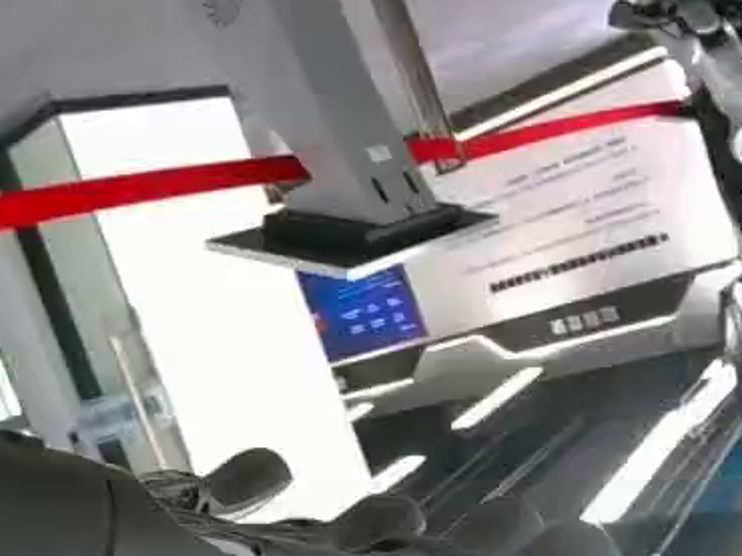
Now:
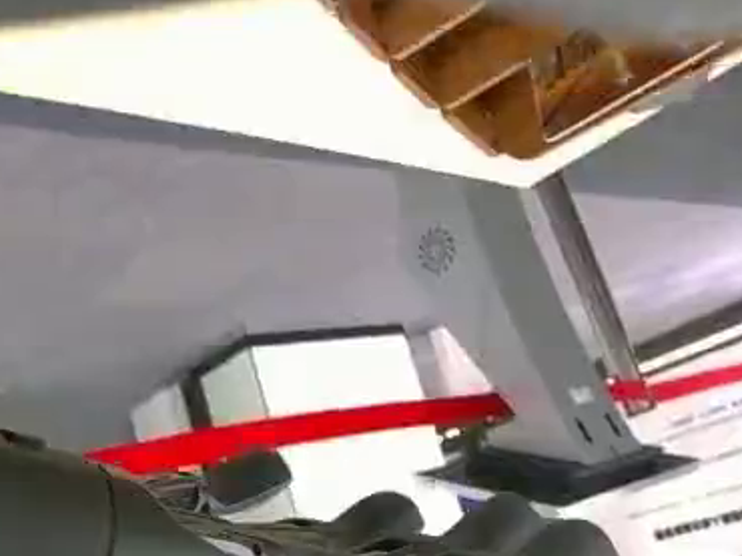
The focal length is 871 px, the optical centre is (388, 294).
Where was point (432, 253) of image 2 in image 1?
[217, 2]
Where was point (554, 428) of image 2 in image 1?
[349, 188]
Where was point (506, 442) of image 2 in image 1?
[302, 204]
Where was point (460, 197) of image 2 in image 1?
out of view
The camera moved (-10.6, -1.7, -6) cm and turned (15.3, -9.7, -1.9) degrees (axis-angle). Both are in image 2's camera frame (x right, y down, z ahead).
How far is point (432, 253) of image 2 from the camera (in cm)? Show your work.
In image 1: (217, 2)
Lens distortion: small
Without the rotation = (217, 2) rotated by (-15.3, 9.7, 1.9) degrees = (377, 245)
Disparity in x = 377 − 432 = -55 px
Pixels from centre = 377 − 388 = -11 px
Depth = (focal length × move right − pixels from centre × move ahead) ÷ disparity = (871 × (-10.6) − (-11) × (-6)) ÷ (-55) = (-9232.6 − 66) ÷ (-55) = -9298.6 ÷ (-55) = 169.1 cm
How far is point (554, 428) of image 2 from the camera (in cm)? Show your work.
In image 1: (349, 188)
Lens distortion: small
Without the rotation = (349, 188) rotated by (-15.3, 9.7, 1.9) degrees = (498, 424)
Disparity in x = 498 − 554 = -56 px
Pixels from centre = 498 − 388 = 110 px
Depth = (focal length × move right − pixels from centre × move ahead) ÷ disparity = (871 × (-10.6) − 110 × (-6)) ÷ (-56) = (-9232.6 − (-660)) ÷ (-56) = -8572.6 ÷ (-56) = 153.1 cm
